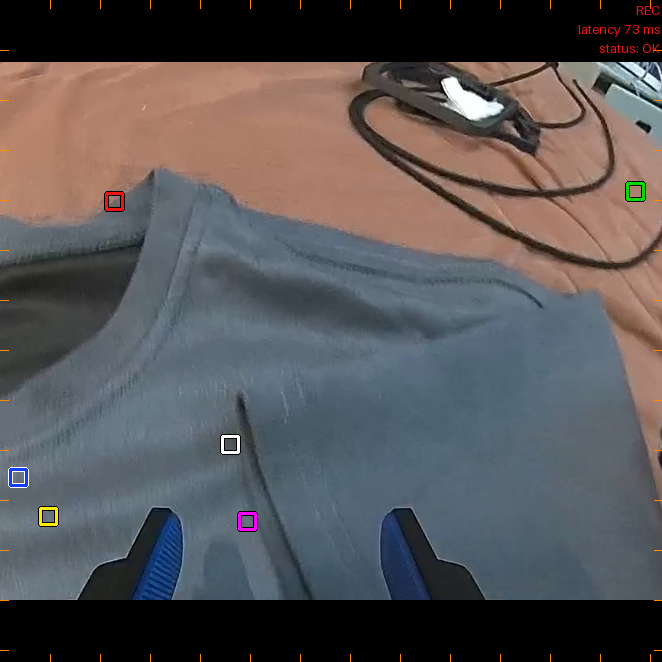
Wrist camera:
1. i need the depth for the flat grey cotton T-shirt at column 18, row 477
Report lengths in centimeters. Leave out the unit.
12.1
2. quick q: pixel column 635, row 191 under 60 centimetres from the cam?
yes
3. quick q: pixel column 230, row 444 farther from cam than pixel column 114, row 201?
no
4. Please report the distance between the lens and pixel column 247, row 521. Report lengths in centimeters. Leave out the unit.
13.5
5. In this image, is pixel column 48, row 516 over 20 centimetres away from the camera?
no
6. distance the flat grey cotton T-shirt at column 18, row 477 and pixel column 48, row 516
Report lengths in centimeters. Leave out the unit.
1.6
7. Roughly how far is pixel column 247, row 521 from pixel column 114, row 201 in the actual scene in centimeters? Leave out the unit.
13.2
